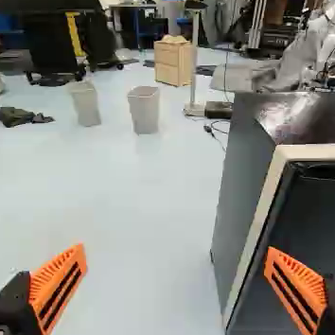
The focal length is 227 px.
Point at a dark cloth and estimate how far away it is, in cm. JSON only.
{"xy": [18, 116], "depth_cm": 236.7}
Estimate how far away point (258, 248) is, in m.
0.515
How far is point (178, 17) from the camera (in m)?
6.134
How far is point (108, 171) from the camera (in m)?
1.699
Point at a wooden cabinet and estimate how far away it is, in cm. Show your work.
Position in the image: (173, 62)
Endpoints: (154, 60), (191, 60)
Size in pixels = 191 - 154 = 37 px
Real size ~ 54.8 cm
Distance from the camera = focal length * real size / size in pixels = 227 * 54.8 / 37 = 336.2 cm
